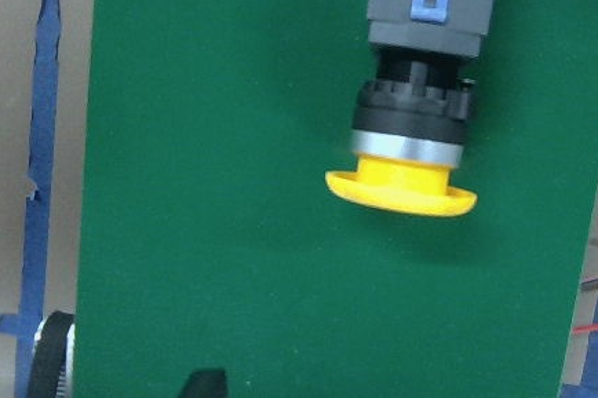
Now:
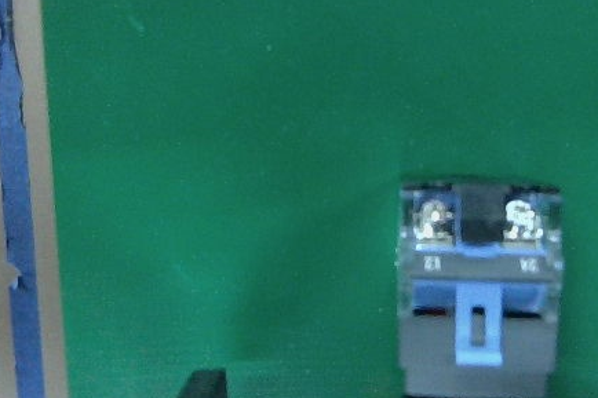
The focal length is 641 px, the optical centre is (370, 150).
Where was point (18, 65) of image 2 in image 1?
[60, 11]
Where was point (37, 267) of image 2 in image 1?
[53, 185]
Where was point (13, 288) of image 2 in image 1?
[30, 200]
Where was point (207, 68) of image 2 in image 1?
[222, 25]
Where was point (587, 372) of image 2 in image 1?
[491, 302]
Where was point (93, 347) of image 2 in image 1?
[103, 235]
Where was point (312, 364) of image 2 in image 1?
[275, 270]
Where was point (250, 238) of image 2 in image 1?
[238, 163]
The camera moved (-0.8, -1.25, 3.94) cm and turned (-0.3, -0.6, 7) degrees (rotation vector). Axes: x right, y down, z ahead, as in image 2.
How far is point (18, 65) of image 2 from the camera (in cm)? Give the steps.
Same point in image 1: (60, 11)
Lens distortion: small
With the camera's turn undone = (60, 11) rotated by (0.3, 0.6, -7) degrees = (53, 46)
Parallax in x = 53 - 18 = 35 px
Pixels from centre = 53 - 370 = -317 px
Depth = (focal length · move right - pixels from centre · move ahead) / parallax = (641 · (-0.8) - (-317) · 3.94) / 35 = (-512.8 - (-1248.98)) / 35 = 736.18 / 35 = 21.0 cm
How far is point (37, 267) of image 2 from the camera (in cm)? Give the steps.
Same point in image 1: (53, 185)
Lens distortion: small
With the camera's turn undone = (53, 185) rotated by (0.3, 0.6, -7) degrees = (68, 219)
Parallax in y = 219 - 267 = -48 px
Pixels from centre = 219 - 150 = 69 px
Depth = (focal length · move down - pixels from centre · move ahead) / parallax = (641 · (-1.25) - 69 · 3.94) / (-48) = (-801.25 - 271.86) / (-48) = -1073.11 / (-48) = 22.4 cm
